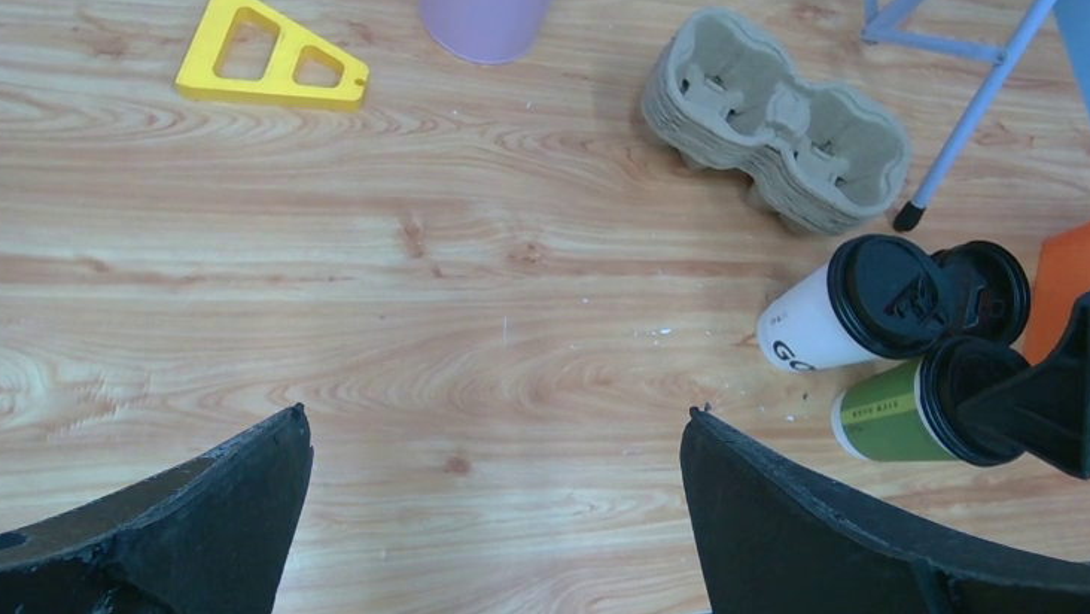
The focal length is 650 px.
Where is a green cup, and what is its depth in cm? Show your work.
Location: (895, 413)
Edges: (927, 460), (932, 350)
Apparent size = sqrt((932 - 927)^2 + (460 - 350)^2) = 110 px
True size: about 8.0 cm
Depth = focal length * true size / apparent size = 650 * 8.0 / 110 = 47.3 cm
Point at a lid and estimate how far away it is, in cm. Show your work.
Location: (891, 291)
Edges: (841, 247), (936, 342)
Apparent size = sqrt((936 - 841)^2 + (342 - 247)^2) = 134 px
True size: about 8.6 cm
Depth = focal length * true size / apparent size = 650 * 8.6 / 134 = 41.7 cm
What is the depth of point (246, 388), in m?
0.422
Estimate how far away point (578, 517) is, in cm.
45.6
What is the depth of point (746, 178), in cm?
57.6
